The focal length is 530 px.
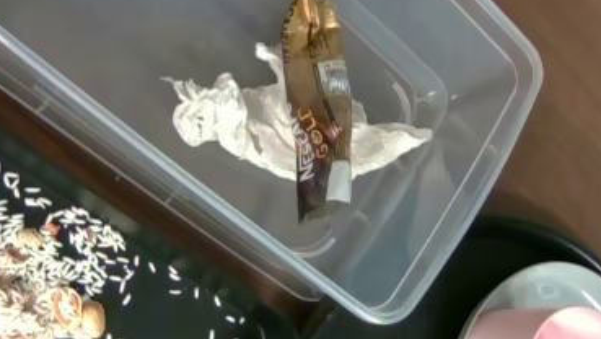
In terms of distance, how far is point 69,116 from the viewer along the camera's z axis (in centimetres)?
30.8

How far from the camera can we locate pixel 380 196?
0.362 m

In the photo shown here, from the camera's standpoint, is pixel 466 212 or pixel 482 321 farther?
pixel 482 321

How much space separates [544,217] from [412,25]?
19.3 cm

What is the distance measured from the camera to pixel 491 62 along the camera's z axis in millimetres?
317

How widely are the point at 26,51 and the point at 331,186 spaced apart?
150mm

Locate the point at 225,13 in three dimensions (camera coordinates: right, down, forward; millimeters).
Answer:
(-48, -100, 348)

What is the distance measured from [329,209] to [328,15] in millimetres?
133

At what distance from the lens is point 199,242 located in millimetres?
326

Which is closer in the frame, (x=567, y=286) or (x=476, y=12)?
(x=476, y=12)

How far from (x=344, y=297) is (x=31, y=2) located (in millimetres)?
240

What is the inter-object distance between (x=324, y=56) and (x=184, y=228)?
0.444 ft

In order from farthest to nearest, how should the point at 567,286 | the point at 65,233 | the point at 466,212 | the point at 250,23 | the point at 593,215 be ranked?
the point at 593,215 > the point at 567,286 > the point at 250,23 > the point at 65,233 > the point at 466,212

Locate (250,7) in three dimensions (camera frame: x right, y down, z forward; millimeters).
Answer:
(-33, -107, 354)

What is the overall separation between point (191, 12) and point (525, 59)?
0.205 meters

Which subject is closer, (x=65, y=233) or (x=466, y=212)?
(x=466, y=212)

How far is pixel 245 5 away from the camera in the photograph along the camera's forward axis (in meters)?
0.353

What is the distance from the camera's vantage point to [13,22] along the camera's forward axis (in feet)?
1.007

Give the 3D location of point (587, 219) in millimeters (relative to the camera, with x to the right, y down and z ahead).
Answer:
(244, 42, 429)

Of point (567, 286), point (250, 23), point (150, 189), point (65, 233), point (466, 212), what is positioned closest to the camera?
point (466, 212)

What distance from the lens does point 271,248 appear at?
235mm

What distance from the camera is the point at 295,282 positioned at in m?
0.336

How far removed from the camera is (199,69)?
33.6 cm
